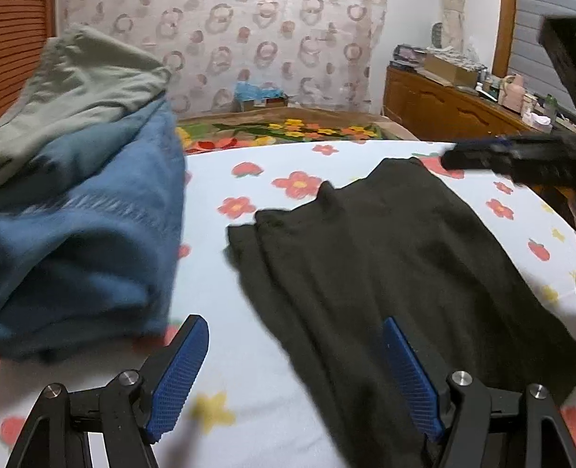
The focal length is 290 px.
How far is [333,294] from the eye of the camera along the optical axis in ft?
0.615

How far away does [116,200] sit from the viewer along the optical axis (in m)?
0.135

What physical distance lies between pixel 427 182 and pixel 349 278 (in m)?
0.167

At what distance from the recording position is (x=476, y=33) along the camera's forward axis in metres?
1.349

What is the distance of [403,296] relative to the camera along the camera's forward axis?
184 mm

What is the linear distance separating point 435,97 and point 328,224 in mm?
1795

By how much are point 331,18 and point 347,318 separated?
2.146 meters

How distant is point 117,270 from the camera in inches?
4.98

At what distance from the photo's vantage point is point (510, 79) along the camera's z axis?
3.839 ft

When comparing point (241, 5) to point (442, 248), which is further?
point (241, 5)

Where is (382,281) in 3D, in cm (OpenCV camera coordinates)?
(6.7, 3.4, 19.5)

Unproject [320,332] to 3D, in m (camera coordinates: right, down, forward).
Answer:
(0.019, 0.058, 0.165)

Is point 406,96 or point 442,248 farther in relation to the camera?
point 406,96

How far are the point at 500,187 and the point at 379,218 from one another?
25.3 centimetres

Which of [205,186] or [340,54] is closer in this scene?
[205,186]

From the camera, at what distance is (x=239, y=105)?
1.873 metres

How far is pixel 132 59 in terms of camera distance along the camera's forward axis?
22.2cm
